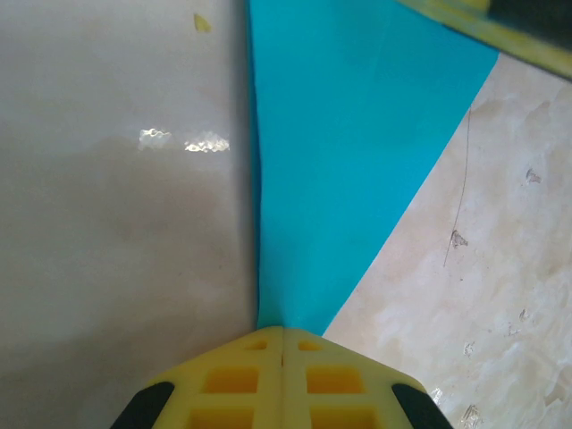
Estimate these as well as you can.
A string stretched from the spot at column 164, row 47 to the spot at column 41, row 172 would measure 0.032 m.
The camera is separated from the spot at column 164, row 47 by 0.066 m.
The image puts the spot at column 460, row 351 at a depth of 0.148 m.
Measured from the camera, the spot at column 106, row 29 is 0.061 m away.
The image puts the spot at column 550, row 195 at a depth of 0.163 m.
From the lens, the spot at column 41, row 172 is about 0.060 m away.
